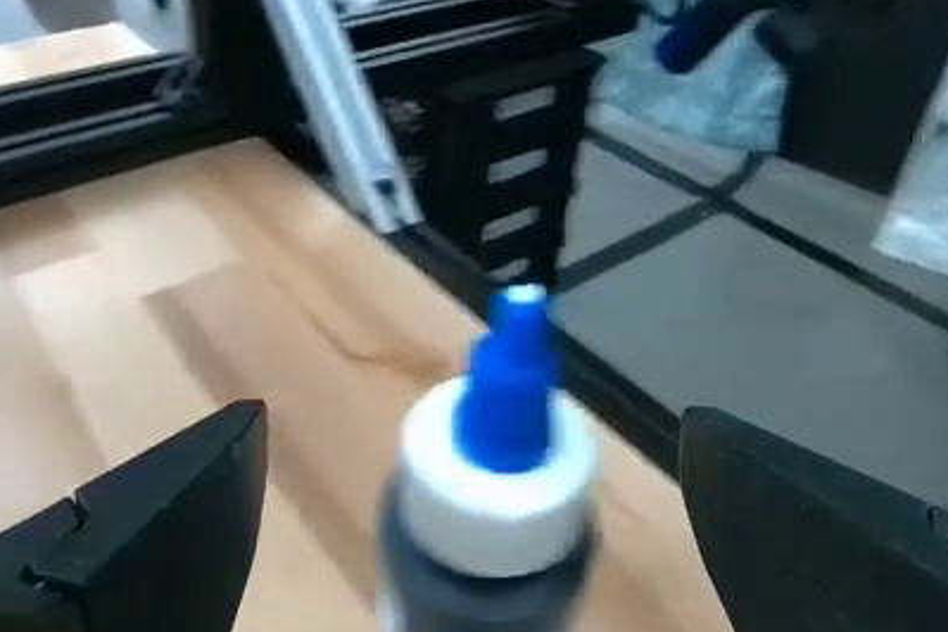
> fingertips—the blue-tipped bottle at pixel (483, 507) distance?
1.0 cm
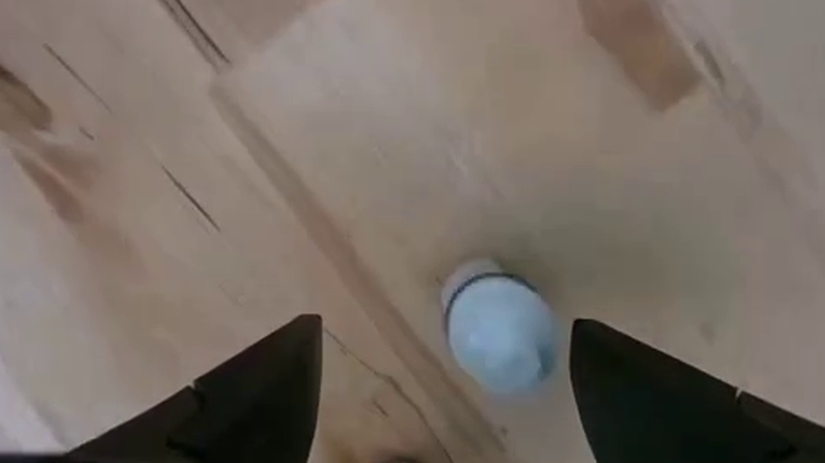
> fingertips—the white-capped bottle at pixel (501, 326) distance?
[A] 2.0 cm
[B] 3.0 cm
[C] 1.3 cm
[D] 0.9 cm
[B] 3.0 cm
